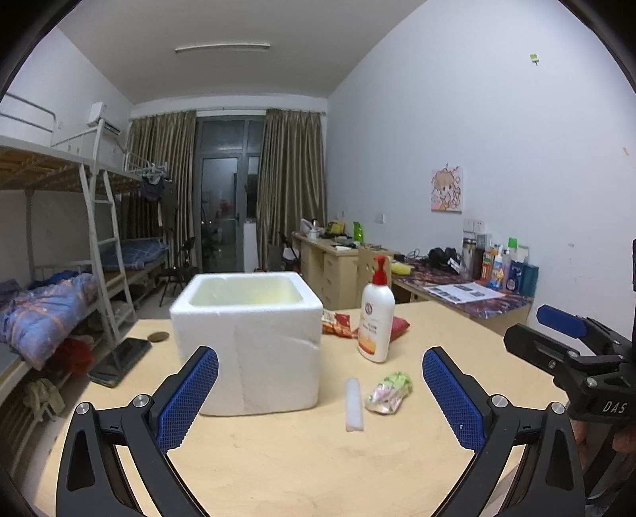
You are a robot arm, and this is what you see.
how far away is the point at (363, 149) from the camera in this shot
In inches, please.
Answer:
97.4 in
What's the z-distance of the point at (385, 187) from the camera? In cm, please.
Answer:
212.5 cm
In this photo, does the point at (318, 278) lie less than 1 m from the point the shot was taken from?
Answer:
No
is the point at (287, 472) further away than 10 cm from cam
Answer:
Yes
